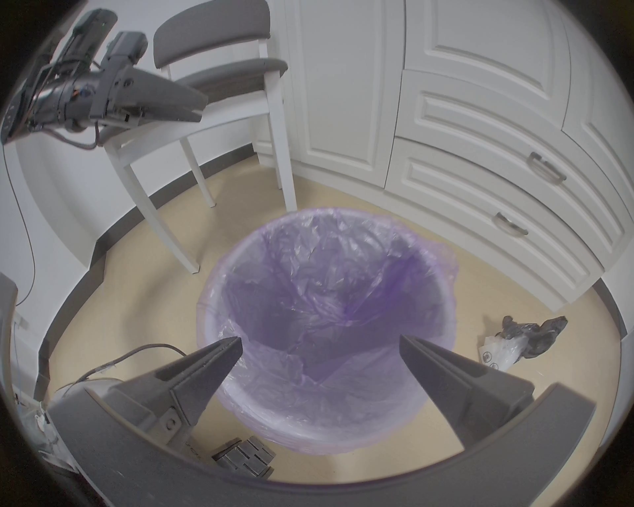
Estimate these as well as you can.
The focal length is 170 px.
Please report the distance between the lens and the point at (441, 201). No need to be exact. Spell it out.
Answer: four hundred twenty-six millimetres
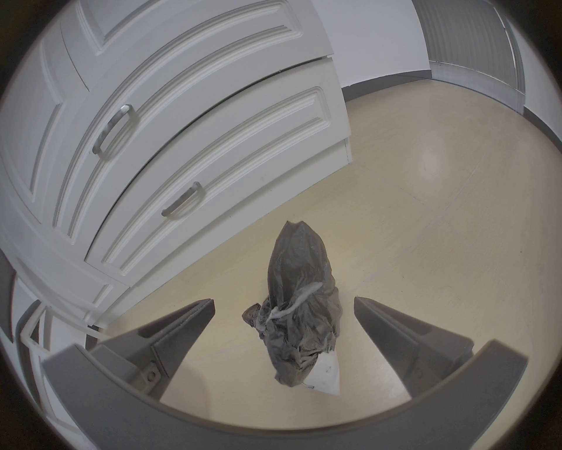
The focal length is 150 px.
Please report the distance between the lens and the point at (233, 306). No need to be exact. Spell it out.
Answer: two hundred seventy-eight millimetres
